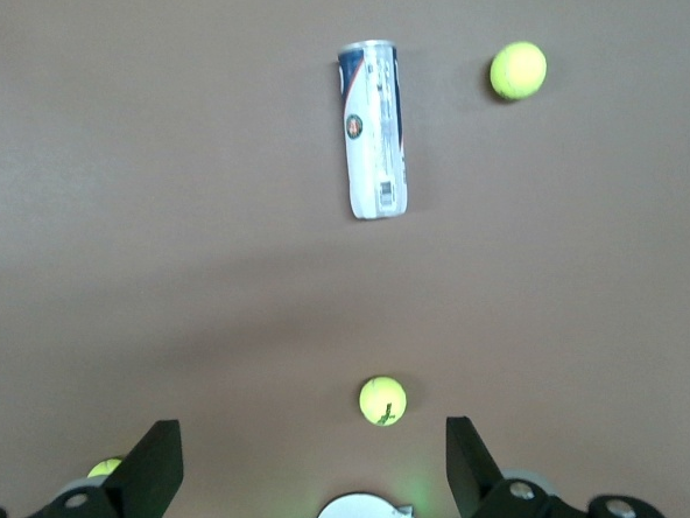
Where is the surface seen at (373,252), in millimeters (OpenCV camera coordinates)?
(41, -9, 655)

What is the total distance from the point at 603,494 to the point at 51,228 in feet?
3.14

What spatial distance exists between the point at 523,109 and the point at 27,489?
970 mm

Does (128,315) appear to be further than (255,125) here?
Yes

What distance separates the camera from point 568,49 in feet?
1.96

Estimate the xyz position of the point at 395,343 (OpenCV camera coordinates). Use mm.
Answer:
(77, 128, 682)

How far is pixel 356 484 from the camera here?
0.73m

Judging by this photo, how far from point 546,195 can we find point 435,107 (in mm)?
200

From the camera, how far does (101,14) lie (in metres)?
0.59

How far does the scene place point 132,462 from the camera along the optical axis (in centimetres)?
11.9

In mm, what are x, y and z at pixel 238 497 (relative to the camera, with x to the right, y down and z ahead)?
(-176, 394, 737)

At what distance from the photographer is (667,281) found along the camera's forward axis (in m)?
0.66

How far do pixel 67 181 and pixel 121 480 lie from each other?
2.097 ft

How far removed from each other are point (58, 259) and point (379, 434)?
55.3cm

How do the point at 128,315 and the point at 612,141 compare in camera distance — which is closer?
the point at 612,141

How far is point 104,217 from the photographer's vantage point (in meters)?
0.64

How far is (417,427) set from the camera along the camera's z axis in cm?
71.1

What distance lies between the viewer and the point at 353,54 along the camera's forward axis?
53.4 cm

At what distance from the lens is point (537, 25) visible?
591 millimetres

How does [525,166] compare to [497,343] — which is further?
[497,343]

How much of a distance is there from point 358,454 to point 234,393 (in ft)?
0.72
